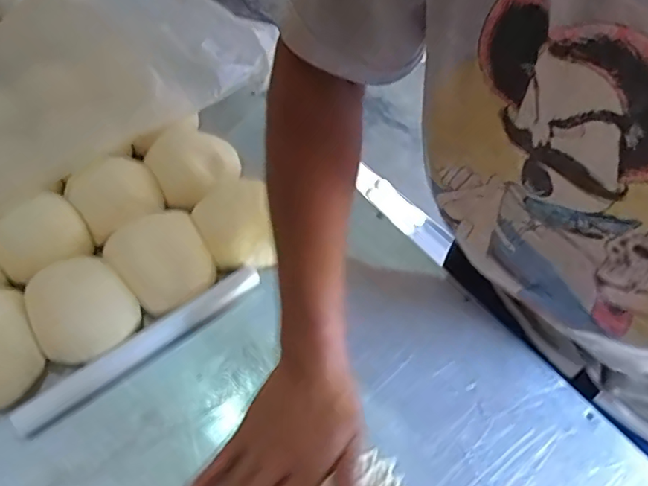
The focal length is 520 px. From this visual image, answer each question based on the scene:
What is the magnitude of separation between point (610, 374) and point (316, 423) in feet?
0.88

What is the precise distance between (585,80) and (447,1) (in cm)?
8.7

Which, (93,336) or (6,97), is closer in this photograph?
(93,336)

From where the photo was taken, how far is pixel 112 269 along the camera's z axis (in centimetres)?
50.5

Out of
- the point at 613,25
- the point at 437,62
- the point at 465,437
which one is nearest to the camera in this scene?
the point at 613,25

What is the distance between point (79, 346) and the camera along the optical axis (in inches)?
18.28

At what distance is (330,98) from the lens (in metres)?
0.41

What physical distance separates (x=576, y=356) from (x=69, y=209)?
53.8 centimetres

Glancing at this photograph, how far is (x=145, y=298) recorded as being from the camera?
1.645 ft

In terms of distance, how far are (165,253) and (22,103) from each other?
329 millimetres

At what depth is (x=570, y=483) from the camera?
1.464 feet

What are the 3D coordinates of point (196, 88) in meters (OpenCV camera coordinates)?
(-0.157, -0.189, 0.619)

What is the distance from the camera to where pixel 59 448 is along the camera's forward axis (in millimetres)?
430

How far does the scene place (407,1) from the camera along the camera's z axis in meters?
0.30

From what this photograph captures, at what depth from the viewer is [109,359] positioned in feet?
1.53

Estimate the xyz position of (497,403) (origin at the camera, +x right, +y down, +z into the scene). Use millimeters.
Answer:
(152, 141, 483)

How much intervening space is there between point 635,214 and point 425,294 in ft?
1.02

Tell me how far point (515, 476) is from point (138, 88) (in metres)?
0.66

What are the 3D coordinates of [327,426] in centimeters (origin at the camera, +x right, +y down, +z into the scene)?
(0.1, 14.2, 41.1)

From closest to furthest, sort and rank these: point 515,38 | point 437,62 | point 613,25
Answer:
1. point 613,25
2. point 515,38
3. point 437,62

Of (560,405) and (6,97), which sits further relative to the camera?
(6,97)

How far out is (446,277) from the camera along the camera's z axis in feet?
1.87

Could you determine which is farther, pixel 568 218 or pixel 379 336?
pixel 379 336
